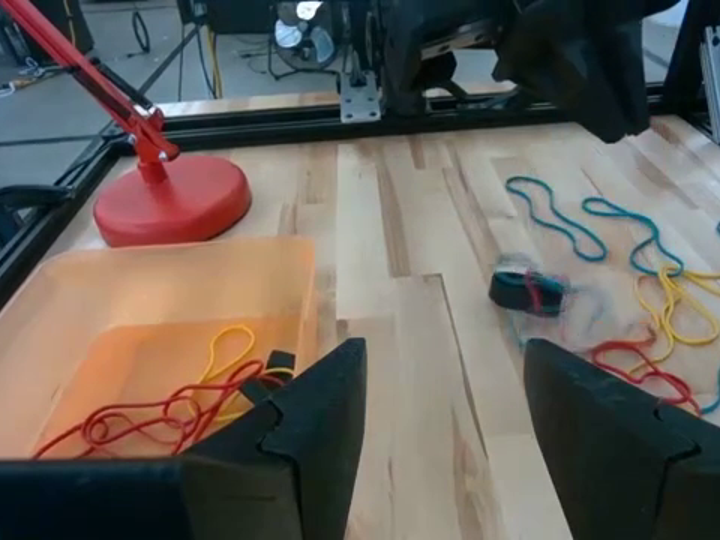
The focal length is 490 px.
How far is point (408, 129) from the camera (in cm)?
61.3
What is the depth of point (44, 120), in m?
2.933
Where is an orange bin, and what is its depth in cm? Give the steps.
Location: (96, 338)
Opposite edges: (84, 251), (131, 401)
Apparent span = sqrt((131 - 84)**2 + (401 - 251)**2) = 157 px
Actual span ~ 11.2 cm
Distance = focal length * actual span / apparent span = 490 * 11.2 / 157 = 35.0 cm
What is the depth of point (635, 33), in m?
0.238
